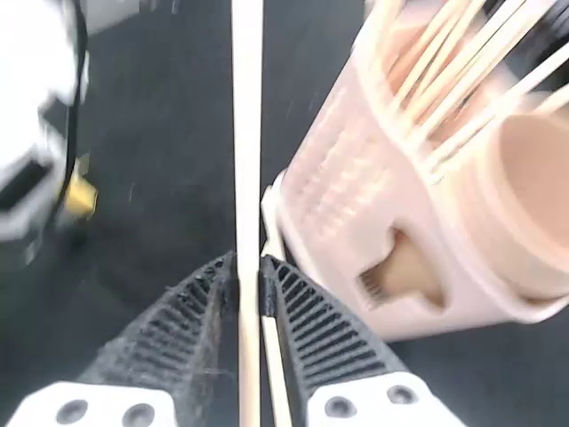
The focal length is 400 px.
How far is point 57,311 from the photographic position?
0.249 metres

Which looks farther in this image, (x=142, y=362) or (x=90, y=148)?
(x=90, y=148)

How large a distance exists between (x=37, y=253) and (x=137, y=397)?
0.733 feet

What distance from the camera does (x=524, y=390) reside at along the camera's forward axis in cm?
31.5

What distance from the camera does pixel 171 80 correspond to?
32.9 centimetres

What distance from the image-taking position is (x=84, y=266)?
0.861 feet

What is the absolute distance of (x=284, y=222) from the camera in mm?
310

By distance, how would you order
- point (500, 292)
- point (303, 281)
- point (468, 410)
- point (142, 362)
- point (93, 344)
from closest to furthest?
1. point (142, 362)
2. point (303, 281)
3. point (500, 292)
4. point (93, 344)
5. point (468, 410)

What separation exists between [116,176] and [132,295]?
0.086 metres

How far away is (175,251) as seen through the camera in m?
0.281

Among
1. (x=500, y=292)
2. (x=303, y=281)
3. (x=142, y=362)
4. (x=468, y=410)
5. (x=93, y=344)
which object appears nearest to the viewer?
(x=142, y=362)

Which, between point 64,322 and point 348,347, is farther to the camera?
point 64,322

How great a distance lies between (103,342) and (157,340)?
18.7 centimetres

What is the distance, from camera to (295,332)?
9.6 cm

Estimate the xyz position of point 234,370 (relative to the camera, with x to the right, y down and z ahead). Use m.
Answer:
(-0.030, 0.106, 0.264)

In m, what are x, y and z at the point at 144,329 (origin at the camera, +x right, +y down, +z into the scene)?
(-0.031, 0.028, 0.092)

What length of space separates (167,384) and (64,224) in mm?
222

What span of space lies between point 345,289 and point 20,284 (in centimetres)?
21.0

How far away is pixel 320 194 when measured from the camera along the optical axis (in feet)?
0.867

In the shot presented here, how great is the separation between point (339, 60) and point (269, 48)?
0.229ft

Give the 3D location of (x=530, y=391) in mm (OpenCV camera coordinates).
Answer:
(197, 145, 316)

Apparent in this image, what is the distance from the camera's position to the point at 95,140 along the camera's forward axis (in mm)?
294

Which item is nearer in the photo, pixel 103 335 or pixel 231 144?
pixel 103 335
